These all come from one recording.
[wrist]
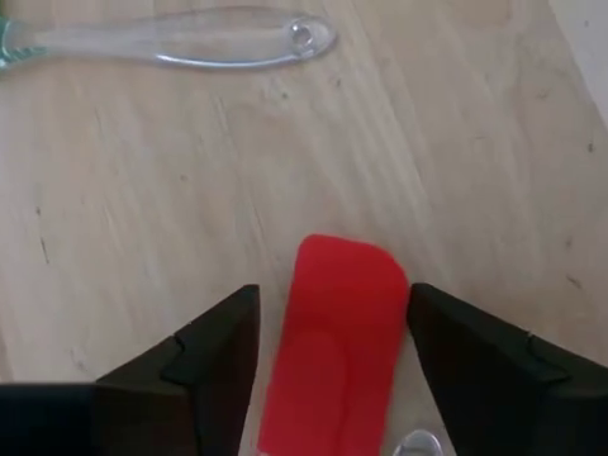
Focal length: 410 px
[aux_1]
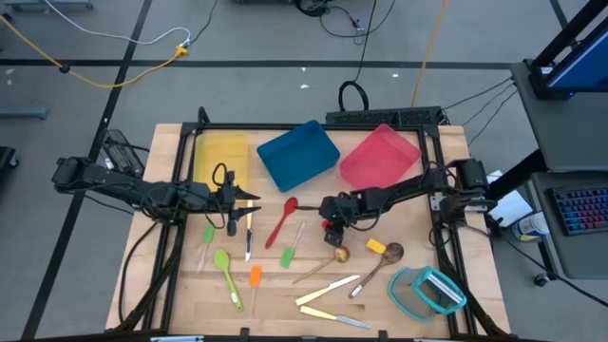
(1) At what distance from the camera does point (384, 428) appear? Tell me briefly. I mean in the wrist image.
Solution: The camera is 10.0 centimeters from point (384, 428).
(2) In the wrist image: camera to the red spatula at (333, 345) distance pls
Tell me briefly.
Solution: Somewhere near 10.1 centimeters.
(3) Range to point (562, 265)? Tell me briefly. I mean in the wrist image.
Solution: Depth: 9.5 centimeters.
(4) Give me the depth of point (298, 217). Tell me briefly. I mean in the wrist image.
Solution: Around 10.4 centimeters.
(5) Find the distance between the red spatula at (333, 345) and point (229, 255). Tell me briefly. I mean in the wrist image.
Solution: Around 3.5 centimeters, point to point.
